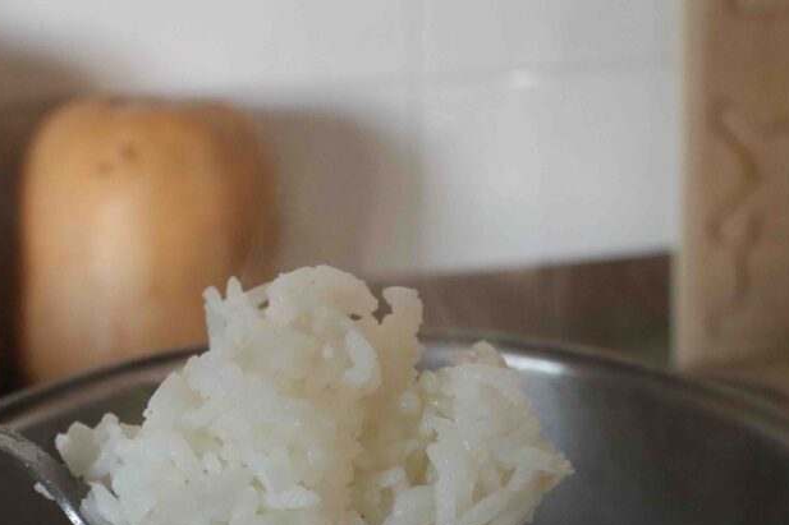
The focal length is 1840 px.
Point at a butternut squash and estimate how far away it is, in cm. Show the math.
Position in the image: (133, 229)
Edges: (23, 368), (230, 109)
Span in the image = √((230 - 23)² + (368 - 109)²) = 332 px
True span ≈ 13.0 cm
Distance from the camera = focal length × true span / span in the image = 1840 × 13.0 / 332 = 72.0 cm
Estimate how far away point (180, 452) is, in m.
0.480
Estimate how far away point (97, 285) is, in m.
0.722
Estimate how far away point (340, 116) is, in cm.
77.6
